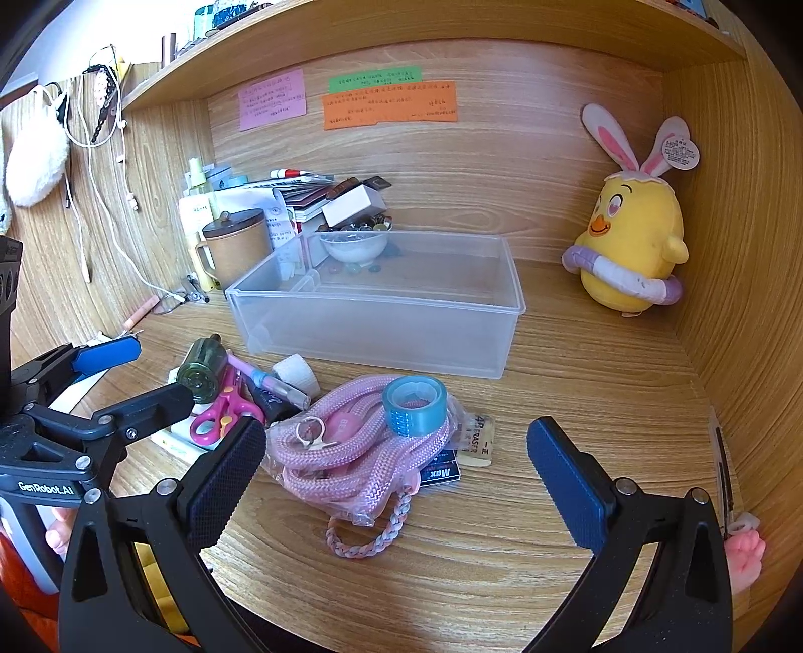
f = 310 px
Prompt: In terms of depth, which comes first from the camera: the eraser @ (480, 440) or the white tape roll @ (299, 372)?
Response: Closer: the eraser

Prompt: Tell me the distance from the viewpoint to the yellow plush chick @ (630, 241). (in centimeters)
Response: Around 24.8cm.

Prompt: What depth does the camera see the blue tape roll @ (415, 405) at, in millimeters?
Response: Close to 186mm.

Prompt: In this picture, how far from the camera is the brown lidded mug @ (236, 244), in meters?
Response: Approximately 0.341m.

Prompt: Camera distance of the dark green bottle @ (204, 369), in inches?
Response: It's roughly 8.5in from the lens.

